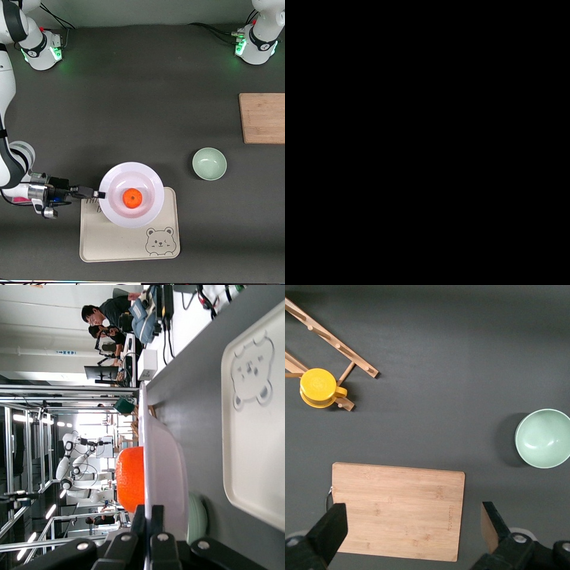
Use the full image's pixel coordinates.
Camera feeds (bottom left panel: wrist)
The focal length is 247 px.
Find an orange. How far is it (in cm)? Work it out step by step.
Location: (131, 479)
Edge pixels: (128, 448), (131, 512)
Span in pixels = √((131 - 128)² + (512 - 448)²) = 64 px
Actual span ≈ 5.9 cm
Distance from the camera = focal length × actual span / span in pixels = 247 × 5.9 / 64 = 22.8 cm
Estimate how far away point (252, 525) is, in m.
0.370
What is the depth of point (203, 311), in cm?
58.3
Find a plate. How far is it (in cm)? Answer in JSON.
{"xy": [163, 467], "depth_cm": 17.7}
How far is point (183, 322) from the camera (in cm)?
73.7
